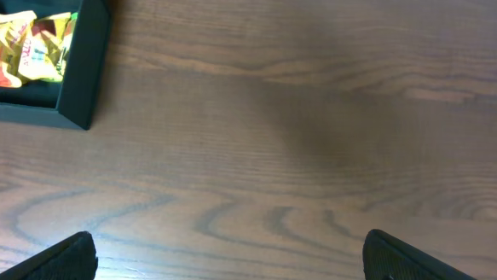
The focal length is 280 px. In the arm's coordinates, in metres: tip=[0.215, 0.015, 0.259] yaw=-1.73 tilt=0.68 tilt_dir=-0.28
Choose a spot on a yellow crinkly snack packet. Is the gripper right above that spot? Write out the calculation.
Yellow crinkly snack packet: at (12, 26)
Where the gripper would land: (206, 229)
Error right in the picture ≈ -0.251 m
Error up in the picture ≈ 0.246 m
Picture right, in the arm's axes = (cos(yaw), sin(yaw)) = (cos(-1.73), sin(-1.73)) = (-0.159, -0.987)
Picture up, in the arm's axes = (-sin(yaw), cos(yaw)) = (0.987, -0.159)
Move = error right * picture right + error up * picture up = -0.251 * (-0.159, -0.987) + 0.246 * (0.987, -0.159) = (0.283, 0.209) m
New position = tip + move = (0.215, 0.015) + (0.283, 0.209) = (0.498, 0.224) m
Distance to move = sqrt(0.283^2 + 0.209^2) = 0.352 m
Lined up (within 0.02 m)? 0.352 >= 0.02, so no
